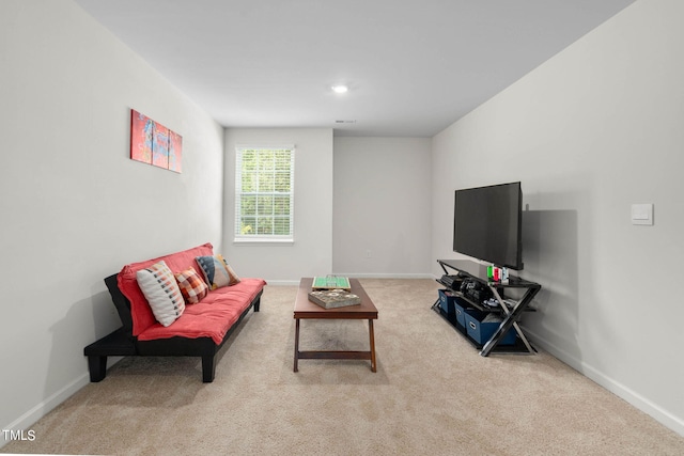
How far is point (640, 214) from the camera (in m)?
1.972
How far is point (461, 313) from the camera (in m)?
3.242
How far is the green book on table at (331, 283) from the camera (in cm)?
306.2
